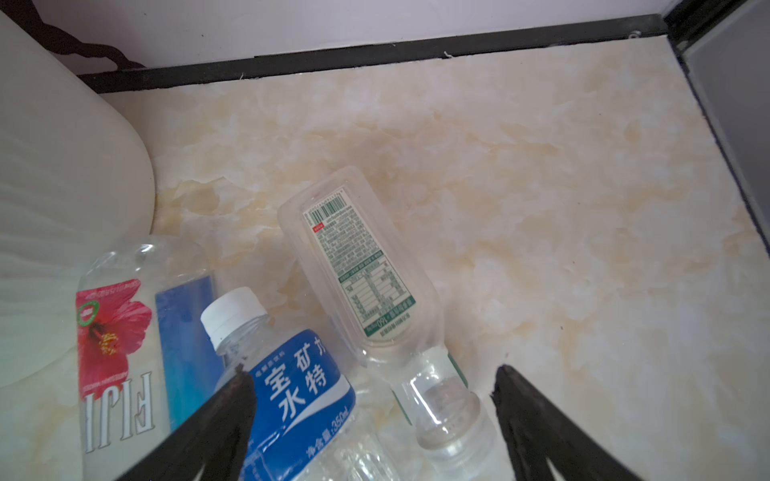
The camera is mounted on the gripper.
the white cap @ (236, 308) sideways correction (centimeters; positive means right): -7.5
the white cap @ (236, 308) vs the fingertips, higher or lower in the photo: higher
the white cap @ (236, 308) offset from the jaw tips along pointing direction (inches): 2.2
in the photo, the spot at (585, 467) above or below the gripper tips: below
